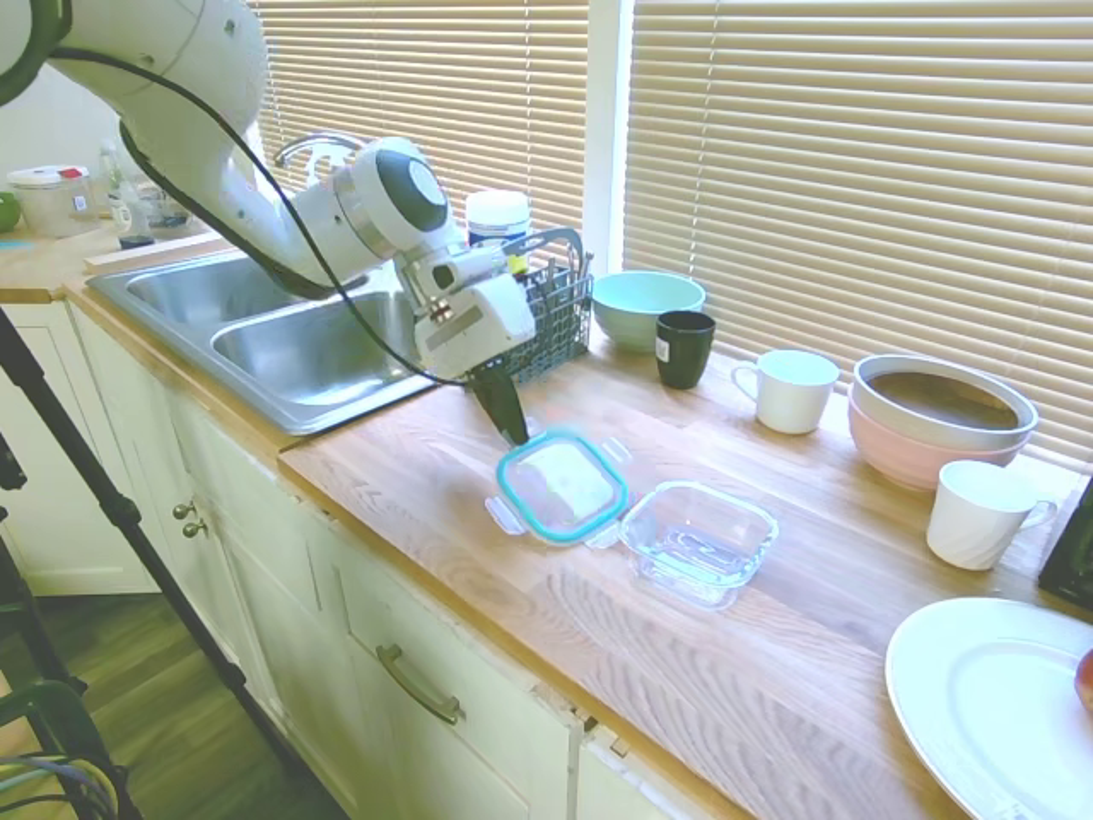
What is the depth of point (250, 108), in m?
0.45
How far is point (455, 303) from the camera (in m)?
0.69
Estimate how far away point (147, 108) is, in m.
0.41
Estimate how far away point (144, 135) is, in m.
0.45
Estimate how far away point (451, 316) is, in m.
0.73
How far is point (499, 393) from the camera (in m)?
0.73
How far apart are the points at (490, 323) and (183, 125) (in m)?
0.31
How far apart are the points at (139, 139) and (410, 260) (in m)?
0.28
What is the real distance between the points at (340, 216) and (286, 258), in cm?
6.6
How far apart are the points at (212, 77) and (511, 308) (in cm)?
32.2
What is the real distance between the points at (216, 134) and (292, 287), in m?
0.21
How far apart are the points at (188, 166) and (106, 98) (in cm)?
7.1
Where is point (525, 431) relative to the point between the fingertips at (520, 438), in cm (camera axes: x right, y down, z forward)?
0.6, -0.8, -0.5
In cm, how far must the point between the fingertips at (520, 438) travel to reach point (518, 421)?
2.2
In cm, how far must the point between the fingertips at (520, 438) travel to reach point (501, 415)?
3.5
